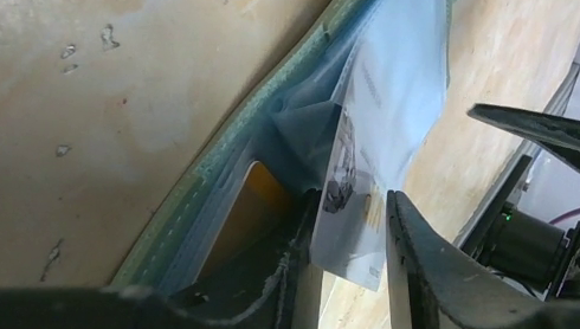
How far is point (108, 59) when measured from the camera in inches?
3.31

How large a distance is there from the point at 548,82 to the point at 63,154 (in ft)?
1.61

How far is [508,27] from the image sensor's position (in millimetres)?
272

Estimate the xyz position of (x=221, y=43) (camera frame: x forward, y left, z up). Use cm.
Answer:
(10.2, 1.3, 2.4)

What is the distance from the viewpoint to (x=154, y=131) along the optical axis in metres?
0.10

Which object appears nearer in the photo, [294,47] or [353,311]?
[294,47]

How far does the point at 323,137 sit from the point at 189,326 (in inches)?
3.40

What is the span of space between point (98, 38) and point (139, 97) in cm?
1.4

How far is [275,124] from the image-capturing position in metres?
0.12

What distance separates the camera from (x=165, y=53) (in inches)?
3.64

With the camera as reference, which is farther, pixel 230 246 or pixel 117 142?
pixel 230 246

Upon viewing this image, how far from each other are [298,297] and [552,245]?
0.40 meters

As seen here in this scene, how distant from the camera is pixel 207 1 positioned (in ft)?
0.31

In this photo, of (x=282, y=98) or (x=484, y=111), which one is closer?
(x=282, y=98)

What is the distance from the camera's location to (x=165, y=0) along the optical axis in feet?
0.29

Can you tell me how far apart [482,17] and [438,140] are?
63 mm

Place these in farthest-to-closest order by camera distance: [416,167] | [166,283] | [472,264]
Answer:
[416,167] > [166,283] > [472,264]

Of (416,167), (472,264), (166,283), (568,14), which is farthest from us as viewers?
(568,14)

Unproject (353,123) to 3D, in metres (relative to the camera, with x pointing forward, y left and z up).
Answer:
(0.131, -0.017, 0.011)

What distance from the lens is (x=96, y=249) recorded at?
3.93 inches

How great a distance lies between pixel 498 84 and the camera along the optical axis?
308 mm

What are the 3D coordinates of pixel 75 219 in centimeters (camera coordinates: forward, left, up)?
(9.3, 3.6, -0.9)
